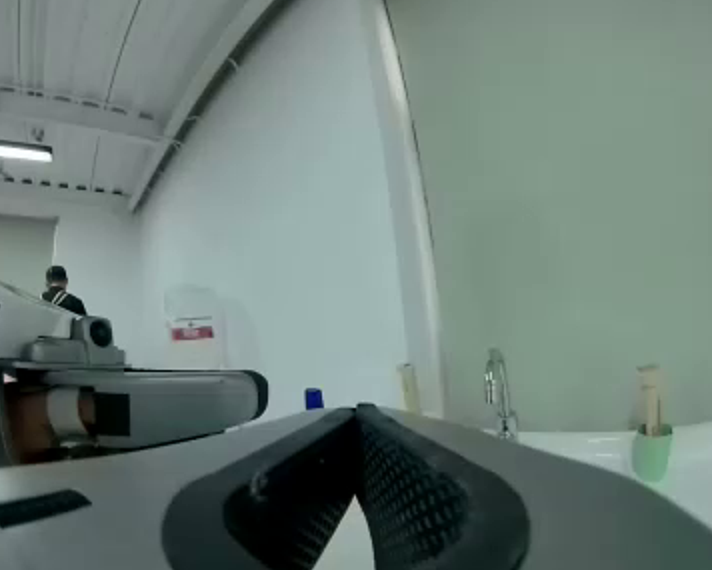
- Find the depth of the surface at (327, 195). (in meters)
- ~0.953 m
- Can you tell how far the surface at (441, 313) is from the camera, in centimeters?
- ~85.8 cm
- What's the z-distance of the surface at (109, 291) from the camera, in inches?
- ~121.0 in
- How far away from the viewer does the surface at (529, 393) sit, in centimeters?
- ~68.8 cm
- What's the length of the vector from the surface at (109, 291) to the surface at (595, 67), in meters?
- ~4.453 m
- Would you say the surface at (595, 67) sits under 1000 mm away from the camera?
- yep
